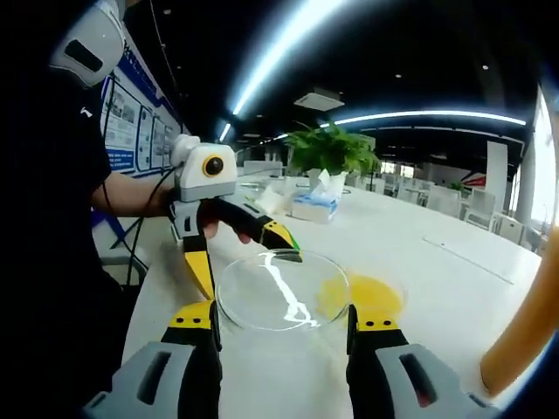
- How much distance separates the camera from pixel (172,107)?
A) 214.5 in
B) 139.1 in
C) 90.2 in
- B) 139.1 in
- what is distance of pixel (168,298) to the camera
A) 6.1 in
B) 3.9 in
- A) 6.1 in
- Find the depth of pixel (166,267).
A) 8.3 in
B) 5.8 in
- A) 8.3 in
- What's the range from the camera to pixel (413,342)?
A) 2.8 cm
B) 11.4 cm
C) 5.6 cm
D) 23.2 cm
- B) 11.4 cm
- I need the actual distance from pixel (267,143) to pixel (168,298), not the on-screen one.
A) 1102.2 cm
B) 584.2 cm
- B) 584.2 cm
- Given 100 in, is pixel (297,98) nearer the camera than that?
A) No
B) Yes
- A) No
